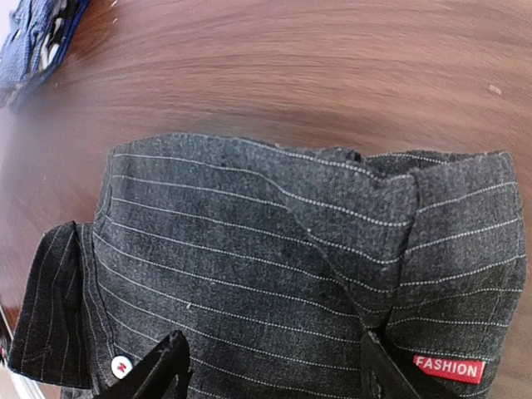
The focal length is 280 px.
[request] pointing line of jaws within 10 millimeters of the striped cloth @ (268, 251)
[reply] nope
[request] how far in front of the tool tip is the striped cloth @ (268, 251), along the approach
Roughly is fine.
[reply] about 30 millimeters
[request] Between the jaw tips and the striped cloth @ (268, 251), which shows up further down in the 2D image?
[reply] the jaw tips
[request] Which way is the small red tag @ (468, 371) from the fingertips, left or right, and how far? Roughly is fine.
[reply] right 66 millimeters
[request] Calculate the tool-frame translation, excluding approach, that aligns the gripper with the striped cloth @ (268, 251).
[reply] left 2 millimeters / up 23 millimeters
